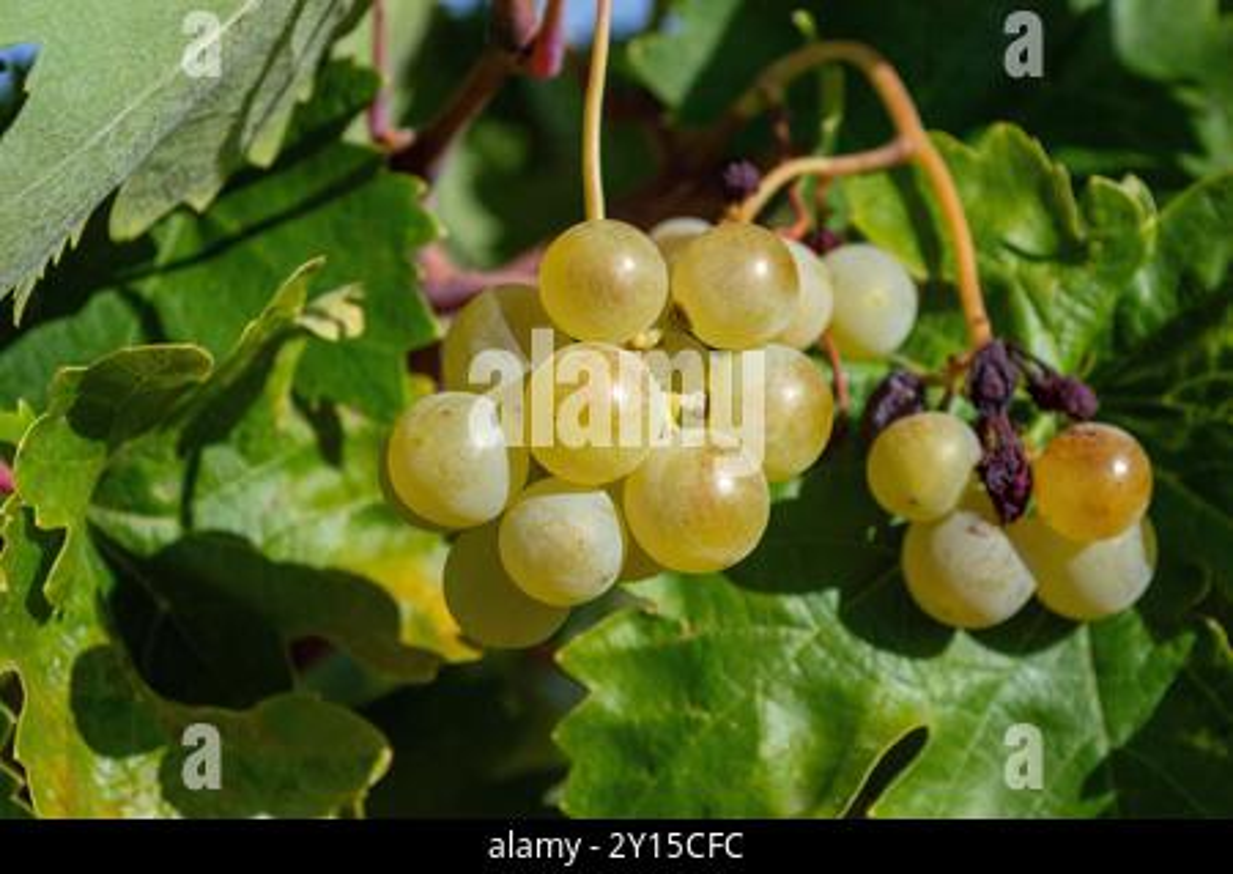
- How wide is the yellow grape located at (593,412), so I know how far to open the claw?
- 0.016 m.
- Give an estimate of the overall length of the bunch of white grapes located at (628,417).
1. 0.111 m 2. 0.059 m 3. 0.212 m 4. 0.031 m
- 2
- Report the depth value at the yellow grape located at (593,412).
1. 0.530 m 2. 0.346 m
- 2
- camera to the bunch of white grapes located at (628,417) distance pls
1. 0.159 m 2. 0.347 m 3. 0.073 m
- 2
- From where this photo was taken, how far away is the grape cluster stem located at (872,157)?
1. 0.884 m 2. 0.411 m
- 2
